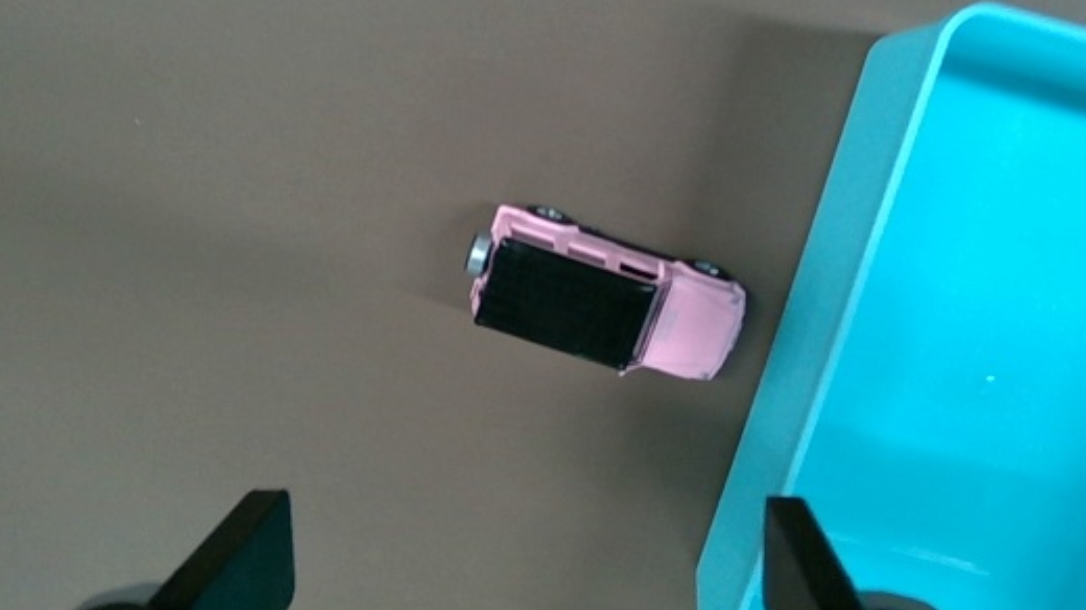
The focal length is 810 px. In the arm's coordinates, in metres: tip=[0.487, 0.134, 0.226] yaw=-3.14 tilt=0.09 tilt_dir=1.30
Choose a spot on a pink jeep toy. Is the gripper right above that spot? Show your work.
Pink jeep toy: pixel (567, 289)
Going straight down, the gripper lands at: (568, 275)
Offset right in the image ≈ -0.001 m
Offset up in the image ≈ -0.006 m
Image right, in the arm's axes = (cos(yaw), sin(yaw)) = (cos(-3.14), sin(-3.14)) = (-1.000, -0.002)
Image up, in the arm's axes = (-sin(yaw), cos(yaw)) = (0.002, -1.000)
Move = offset right × image right + offset up × image up = -0.001 × (-1.000, -0.002) + (-0.006) × (0.002, -1.000) = (0.001, 0.006) m
Goal = tip + move = (0.487, 0.134) + (0.001, 0.006) = (0.488, 0.140) m
Distance to move = √(0.001² + 0.006²) = 0.006 m
Lined up (within 0.02 m)? 0.006 < 0.02, so yes
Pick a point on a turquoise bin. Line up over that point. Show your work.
Turquoise bin: pixel (1003, 404)
Going straight down, the gripper lands at: (568, 275)
Offset right in the image ≈ 0.212 m
Offset up in the image ≈ -0.080 m
Image right, in the arm's axes = (cos(yaw), sin(yaw)) = (cos(-3.14), sin(-3.14)) = (-1.000, -0.002)
Image up, in the arm's axes = (-sin(yaw), cos(yaw)) = (0.002, -1.000)
Move = offset right × image right + offset up × image up = 0.212 × (-1.000, -0.002) + (-0.080) × (0.002, -1.000) = (-0.212, 0.080) m
Goal = tip + move = (0.487, 0.134) + (-0.212, 0.080) = (0.275, 0.214) m
Distance to move = √((-0.212)² + 0.080²) = 0.227 m
Lined up already (within 0.02 m)? 0.227 ≥ 0.02, so no
